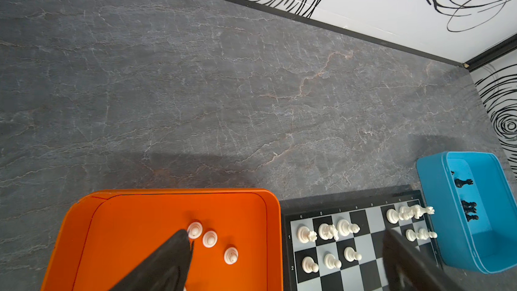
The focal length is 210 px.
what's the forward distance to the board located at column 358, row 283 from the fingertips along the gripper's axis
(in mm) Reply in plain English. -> Roughly 92 millimeters ahead of the tips.
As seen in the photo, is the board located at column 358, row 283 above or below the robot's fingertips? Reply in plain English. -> In the photo, the board located at column 358, row 283 is below the robot's fingertips.
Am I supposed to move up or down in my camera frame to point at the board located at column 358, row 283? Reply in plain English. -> It has to go down to point at the board located at column 358, row 283.
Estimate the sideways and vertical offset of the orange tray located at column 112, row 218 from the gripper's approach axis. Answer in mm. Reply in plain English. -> The alignment correction needed for the orange tray located at column 112, row 218 in the tool frame is 179 millimeters left and 91 millimeters down.
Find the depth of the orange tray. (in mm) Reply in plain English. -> Looks like 212 millimeters.
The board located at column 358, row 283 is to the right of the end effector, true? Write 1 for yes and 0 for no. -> 1
